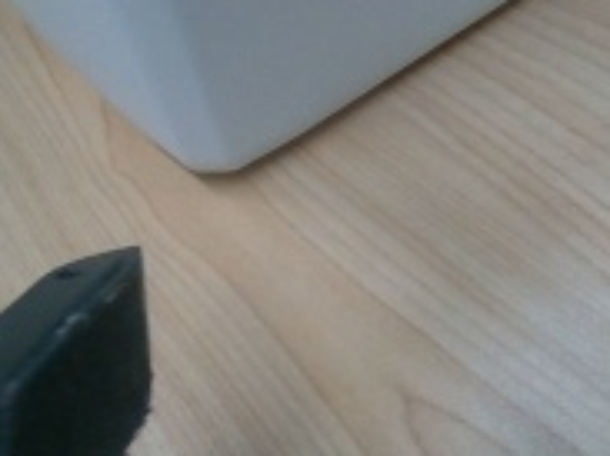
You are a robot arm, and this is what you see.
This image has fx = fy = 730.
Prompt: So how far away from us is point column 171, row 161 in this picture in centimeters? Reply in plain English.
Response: Around 18.5 cm.

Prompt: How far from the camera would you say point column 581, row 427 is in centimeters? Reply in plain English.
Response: 12.1 cm, roughly.

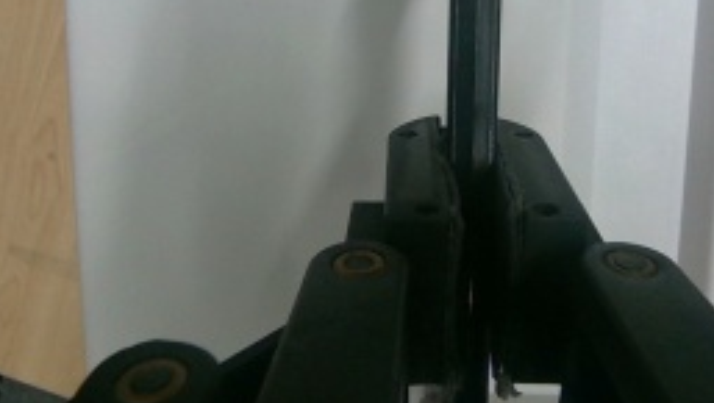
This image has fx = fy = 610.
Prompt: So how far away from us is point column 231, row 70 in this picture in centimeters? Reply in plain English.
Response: Around 13.9 cm.

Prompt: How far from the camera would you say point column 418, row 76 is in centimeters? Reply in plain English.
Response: 13.5 cm, roughly.

